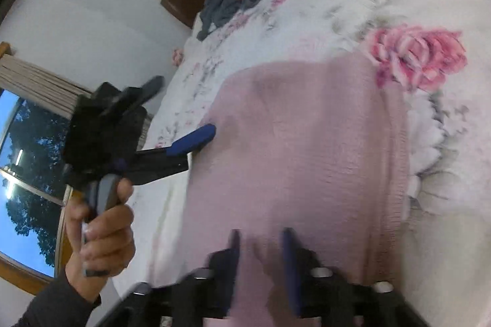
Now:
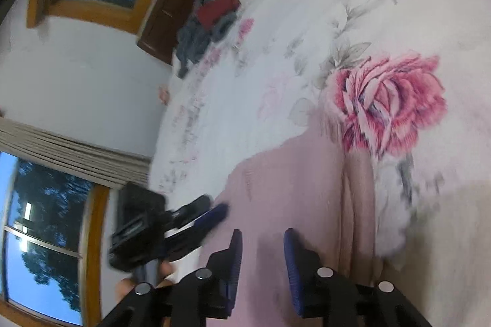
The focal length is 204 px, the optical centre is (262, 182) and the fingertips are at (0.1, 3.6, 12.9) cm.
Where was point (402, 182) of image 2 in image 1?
[433, 108]
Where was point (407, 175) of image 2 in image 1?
[437, 103]
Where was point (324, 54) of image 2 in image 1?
[363, 19]
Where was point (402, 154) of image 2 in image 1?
[432, 89]
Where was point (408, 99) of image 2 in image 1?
[436, 53]
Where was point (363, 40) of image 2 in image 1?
[401, 14]
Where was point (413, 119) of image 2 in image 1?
[441, 67]
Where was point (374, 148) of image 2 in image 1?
[405, 86]
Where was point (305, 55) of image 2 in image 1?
[343, 18]
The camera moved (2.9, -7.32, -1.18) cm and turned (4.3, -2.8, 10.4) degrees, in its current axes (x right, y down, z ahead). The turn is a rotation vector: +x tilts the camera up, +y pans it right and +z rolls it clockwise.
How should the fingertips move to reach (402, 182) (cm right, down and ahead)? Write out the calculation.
Match in image 1: (433, 108)
Lens distortion: too large to triangulate
Depth by eye ~ 11.8 cm
Right of the camera ~ 9.8 cm
Down from the camera ~ 0.0 cm
From the fingertips = (right, down, depth) - fingertips = (9.8, 0.0, 11.8) - (0.1, 3.6, 12.9) = (9.7, -3.6, -1.1) cm
Between the fingers? no
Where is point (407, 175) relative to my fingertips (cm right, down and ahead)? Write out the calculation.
Match in image 1: (437, 103)
Lens distortion: too large to triangulate
Depth by eye ~ 11.5 cm
Right of the camera ~ 10.0 cm
Down from the camera ~ -0.5 cm
From the fingertips = (right, down, depth) - fingertips = (10.0, -0.5, 11.5) - (0.1, 3.6, 12.9) = (9.9, -4.1, -1.4) cm
Between the fingers? no
